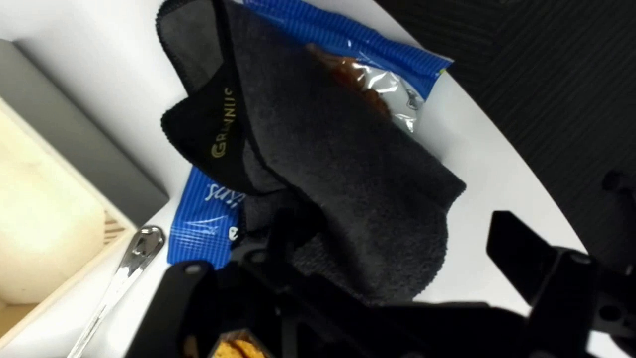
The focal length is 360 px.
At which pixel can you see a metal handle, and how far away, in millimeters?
(119, 283), 253 millimeters

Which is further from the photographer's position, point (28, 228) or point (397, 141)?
point (28, 228)

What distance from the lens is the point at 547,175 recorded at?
1161 millimetres

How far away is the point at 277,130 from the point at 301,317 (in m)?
0.120

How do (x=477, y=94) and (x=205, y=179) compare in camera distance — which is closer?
(x=205, y=179)

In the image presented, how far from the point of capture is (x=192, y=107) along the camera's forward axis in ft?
0.763

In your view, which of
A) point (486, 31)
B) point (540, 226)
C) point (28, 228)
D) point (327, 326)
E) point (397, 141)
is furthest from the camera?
point (486, 31)

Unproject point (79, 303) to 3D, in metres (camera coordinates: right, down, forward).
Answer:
(-0.168, 0.085, 0.254)

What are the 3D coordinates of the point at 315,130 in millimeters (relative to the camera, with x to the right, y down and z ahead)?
(-3, -27, 197)

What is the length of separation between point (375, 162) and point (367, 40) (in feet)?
0.275

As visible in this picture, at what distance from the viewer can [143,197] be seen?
0.717 feet

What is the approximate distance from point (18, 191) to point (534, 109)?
4.025 ft

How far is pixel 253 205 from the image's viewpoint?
225 mm

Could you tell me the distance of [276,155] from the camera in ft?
0.637

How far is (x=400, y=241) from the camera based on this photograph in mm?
196

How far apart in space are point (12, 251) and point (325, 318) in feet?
0.848

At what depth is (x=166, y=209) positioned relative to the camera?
0.819ft

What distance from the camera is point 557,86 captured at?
109.0 cm
